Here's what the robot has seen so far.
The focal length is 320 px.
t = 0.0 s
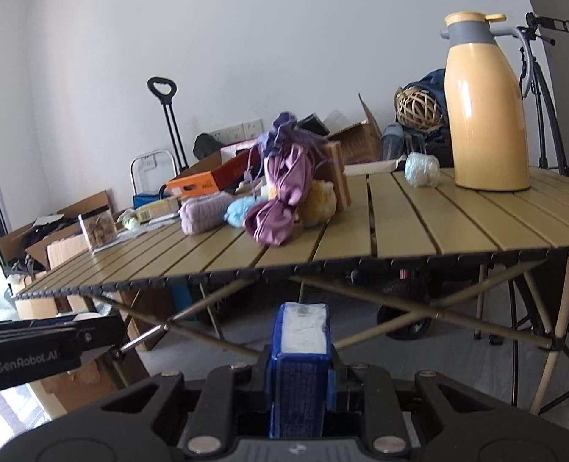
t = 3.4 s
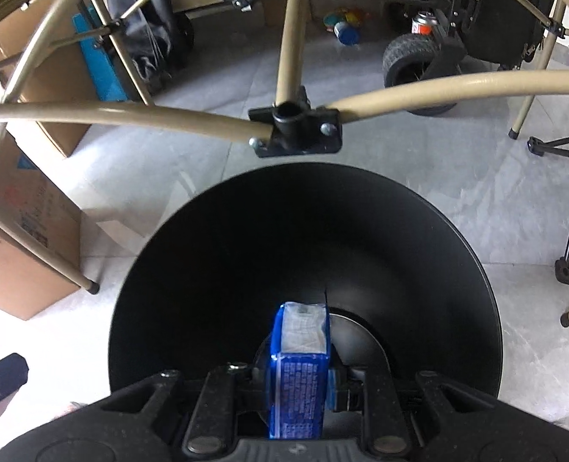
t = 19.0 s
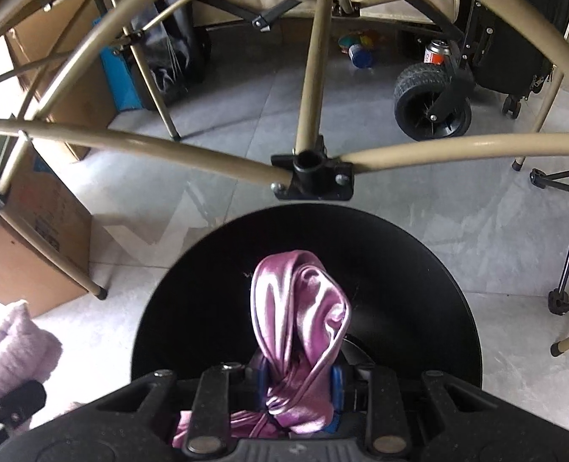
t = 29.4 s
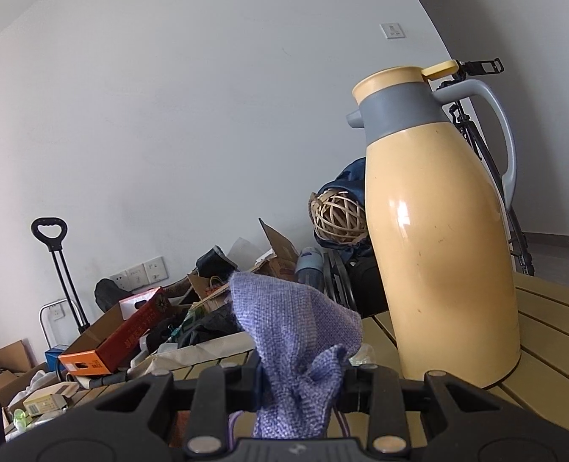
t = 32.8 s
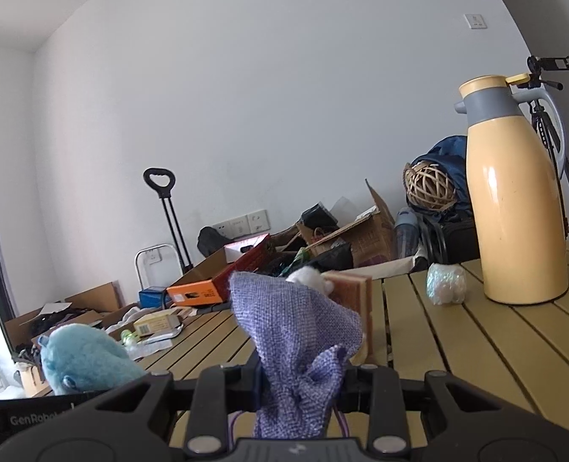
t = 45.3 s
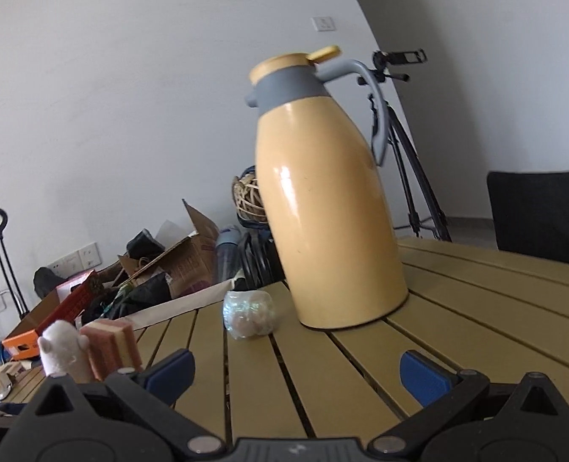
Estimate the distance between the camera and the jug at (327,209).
approximately 30.9 cm

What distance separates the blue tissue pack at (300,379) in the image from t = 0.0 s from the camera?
approximately 9.9 cm

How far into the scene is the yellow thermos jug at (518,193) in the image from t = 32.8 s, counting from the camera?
approximately 31.2 cm

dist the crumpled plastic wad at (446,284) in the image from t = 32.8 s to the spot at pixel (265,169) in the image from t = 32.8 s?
approximately 103.3 cm

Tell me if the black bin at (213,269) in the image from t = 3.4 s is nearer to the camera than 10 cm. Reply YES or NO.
NO

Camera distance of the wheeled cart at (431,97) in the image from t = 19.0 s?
approximately 55.7 cm

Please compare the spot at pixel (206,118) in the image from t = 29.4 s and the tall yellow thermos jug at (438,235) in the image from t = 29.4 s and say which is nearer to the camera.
the tall yellow thermos jug at (438,235) in the image from t = 29.4 s

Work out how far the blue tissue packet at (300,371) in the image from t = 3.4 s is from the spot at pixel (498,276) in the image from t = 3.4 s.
approximately 45.0 cm

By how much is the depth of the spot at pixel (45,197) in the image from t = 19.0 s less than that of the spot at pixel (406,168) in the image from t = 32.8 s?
62.7 cm

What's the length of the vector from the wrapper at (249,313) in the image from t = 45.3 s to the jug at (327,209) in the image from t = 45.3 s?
approximately 15.2 cm

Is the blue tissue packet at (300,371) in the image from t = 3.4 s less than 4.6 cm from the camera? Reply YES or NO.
NO

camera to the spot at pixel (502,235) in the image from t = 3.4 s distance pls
approximately 44.1 cm

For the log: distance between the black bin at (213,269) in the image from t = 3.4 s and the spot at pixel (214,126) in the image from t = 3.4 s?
approximately 11.4 cm

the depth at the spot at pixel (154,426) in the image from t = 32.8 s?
approximately 6.0 cm

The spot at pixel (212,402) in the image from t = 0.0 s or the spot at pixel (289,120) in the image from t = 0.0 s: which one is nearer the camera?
the spot at pixel (212,402) in the image from t = 0.0 s

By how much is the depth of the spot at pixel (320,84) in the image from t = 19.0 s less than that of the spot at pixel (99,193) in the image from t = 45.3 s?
87.4 cm

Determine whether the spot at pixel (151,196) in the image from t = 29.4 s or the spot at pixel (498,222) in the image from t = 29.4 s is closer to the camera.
the spot at pixel (498,222) in the image from t = 29.4 s

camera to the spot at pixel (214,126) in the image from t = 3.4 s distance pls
approximately 16.1 cm

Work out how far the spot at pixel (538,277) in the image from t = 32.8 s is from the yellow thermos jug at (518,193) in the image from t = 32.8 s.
approximately 11.3 cm

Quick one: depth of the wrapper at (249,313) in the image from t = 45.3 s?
approximately 35.9 cm

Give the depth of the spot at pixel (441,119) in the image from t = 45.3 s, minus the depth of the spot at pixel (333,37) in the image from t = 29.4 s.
99.9 cm

